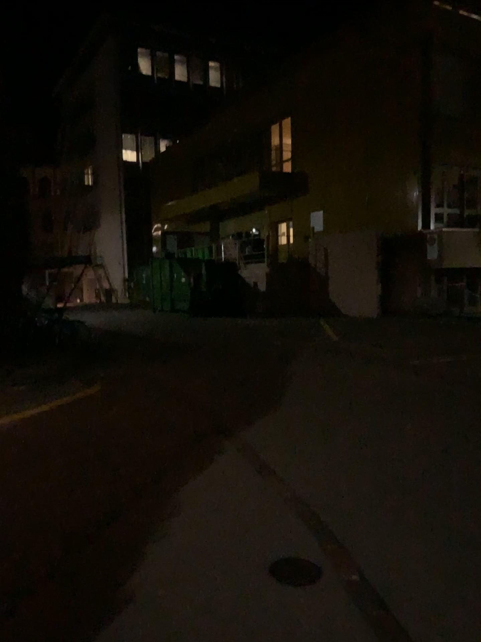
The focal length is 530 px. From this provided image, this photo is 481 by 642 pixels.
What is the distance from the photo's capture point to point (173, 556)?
282cm

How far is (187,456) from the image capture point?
14.5 feet

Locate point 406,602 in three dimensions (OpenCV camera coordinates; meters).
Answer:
(0.76, 1.32, 2.45)

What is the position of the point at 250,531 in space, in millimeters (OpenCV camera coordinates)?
(65, 1268, 3119)

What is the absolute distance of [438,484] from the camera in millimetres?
3822

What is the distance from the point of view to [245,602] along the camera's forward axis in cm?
246

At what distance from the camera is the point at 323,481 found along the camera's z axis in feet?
12.7

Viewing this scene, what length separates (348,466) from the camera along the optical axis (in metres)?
4.17

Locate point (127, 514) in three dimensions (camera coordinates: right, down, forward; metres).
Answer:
(-0.70, 1.25, 3.33)

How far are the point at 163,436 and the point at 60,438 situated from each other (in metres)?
0.94

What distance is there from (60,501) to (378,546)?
202 cm

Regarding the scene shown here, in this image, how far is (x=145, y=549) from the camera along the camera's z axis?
2902 millimetres

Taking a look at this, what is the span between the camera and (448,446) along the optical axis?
4.59 meters

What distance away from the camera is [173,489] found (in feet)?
12.2
